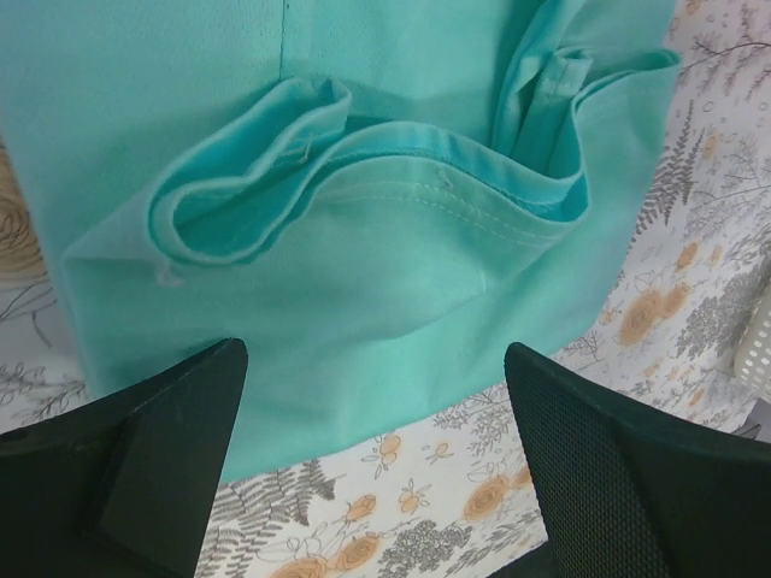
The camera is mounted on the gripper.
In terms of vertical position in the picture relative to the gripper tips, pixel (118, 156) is further up.
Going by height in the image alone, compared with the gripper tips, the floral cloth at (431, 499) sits lower.
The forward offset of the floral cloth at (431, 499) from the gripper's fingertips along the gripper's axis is 1.0cm.
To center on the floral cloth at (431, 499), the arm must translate right.
